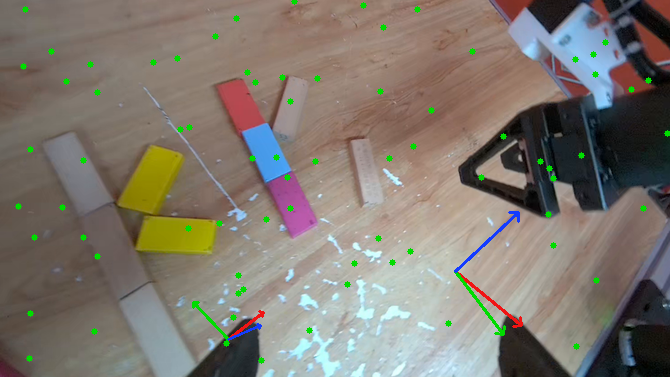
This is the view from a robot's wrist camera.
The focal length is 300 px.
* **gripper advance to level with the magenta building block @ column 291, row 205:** 8 inches
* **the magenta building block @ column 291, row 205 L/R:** left
